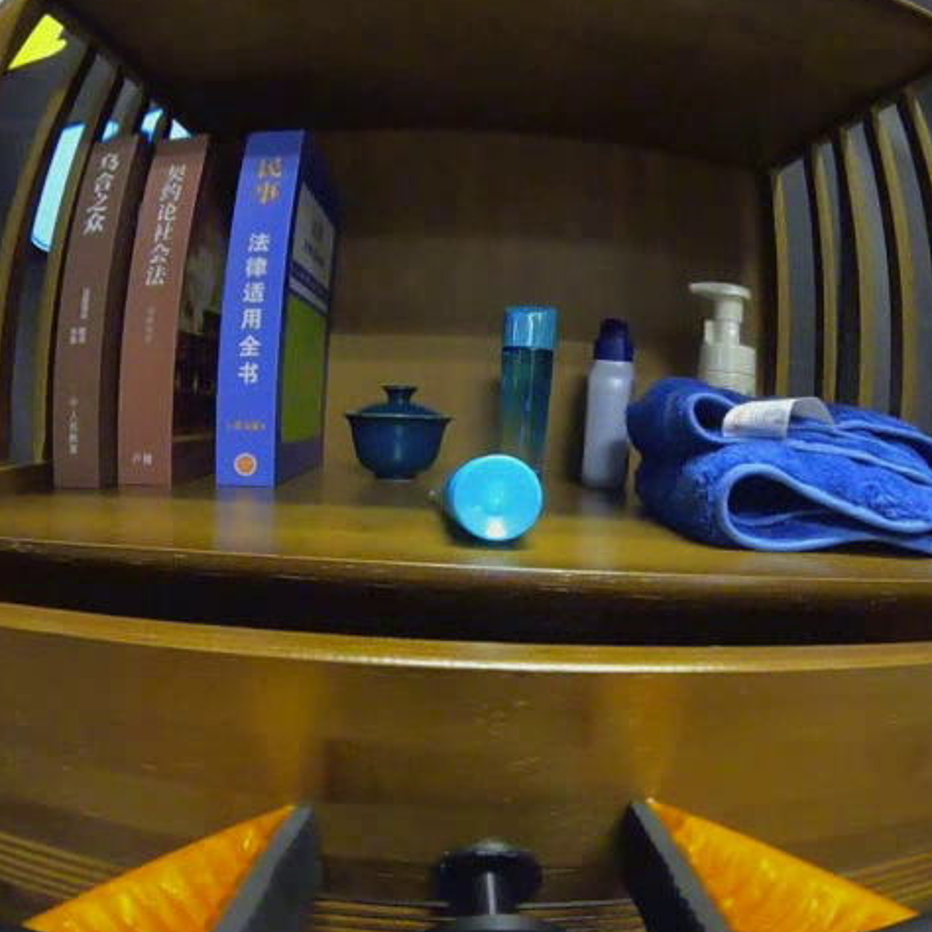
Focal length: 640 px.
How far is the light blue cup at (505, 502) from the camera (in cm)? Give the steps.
Real size: about 3.6 cm
Edge pixels: (447, 479), (540, 516)
Apparent size = sqrt((540 - 447)^2 + (516 - 479)^2) = 100 px
Depth = focal length * real size / apparent size = 640 * 3.6 / 100 = 23.0 cm
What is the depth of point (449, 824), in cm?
14.2
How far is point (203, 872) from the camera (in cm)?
10.5
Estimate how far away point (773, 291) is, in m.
0.49
